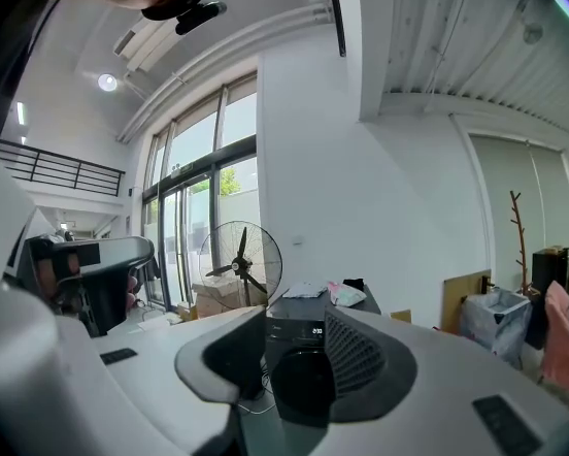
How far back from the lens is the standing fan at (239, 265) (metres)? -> Somewhere near 1.37m.
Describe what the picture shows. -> A wide-angle view from a gripper shows a bright, white-walled room with tall windows, a large fan, a pale work surface and a bin lined with a plastic bag.
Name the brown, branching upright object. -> a wooden coat rack
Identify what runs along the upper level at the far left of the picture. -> It is a black metal railing.
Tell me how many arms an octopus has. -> An octopus has eight arms.
